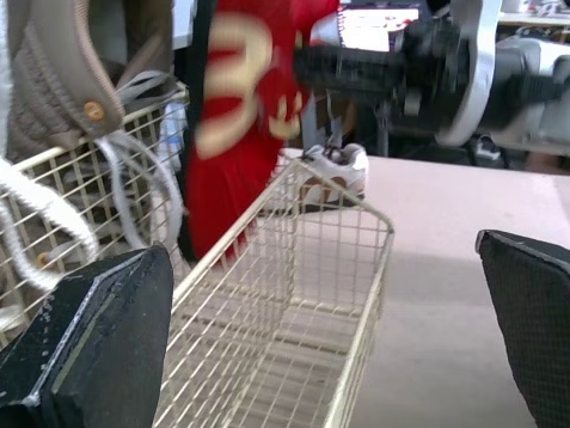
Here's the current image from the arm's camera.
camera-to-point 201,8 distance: 0.252 m
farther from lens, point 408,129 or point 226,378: point 226,378
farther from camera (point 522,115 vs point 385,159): point 385,159
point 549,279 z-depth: 0.076 m
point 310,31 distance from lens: 0.258 m
